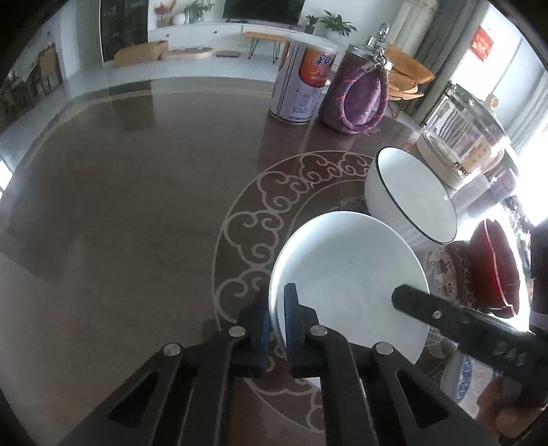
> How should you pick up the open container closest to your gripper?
You should grip it gently by its rim or sides and keep it steady so that it doesn't knock the container behind it.
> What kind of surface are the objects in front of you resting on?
They are resting on a smooth, dark brown table with a curly decorative pattern on part of it.
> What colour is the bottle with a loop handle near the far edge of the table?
The bottle with the loop handle is purple.
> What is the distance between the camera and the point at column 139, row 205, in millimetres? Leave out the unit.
164
